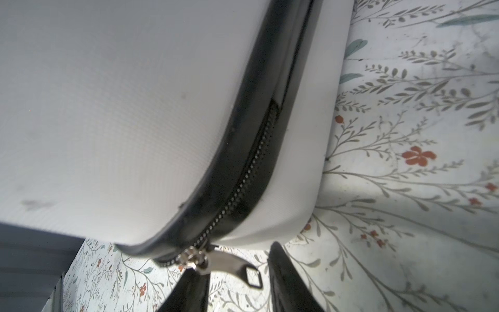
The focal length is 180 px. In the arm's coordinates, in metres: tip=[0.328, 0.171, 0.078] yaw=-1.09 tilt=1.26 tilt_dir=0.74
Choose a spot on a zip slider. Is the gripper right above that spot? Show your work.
Zip slider: pixel (205, 260)
Going straight down, the gripper lands at: (238, 252)
Error right in the image ≈ -0.003 m
Error up in the image ≈ -0.006 m
Image right, in the arm's axes = (cos(yaw), sin(yaw)) = (cos(-1.09), sin(-1.09)) = (0.462, -0.887)
Image up, in the arm's axes = (-sin(yaw), cos(yaw)) = (0.887, 0.462)
Move = error right × image right + error up × image up = -0.003 × (0.462, -0.887) + (-0.006) × (0.887, 0.462) = (-0.007, 0.000) m
Target = tip + move = (0.328, 0.171) + (-0.007, 0.000) = (0.321, 0.171) m
Length of the move = √((-0.007)² + 0.000²) = 0.007 m
Lined up (within 0.02 m)? 0.007 < 0.02, so yes
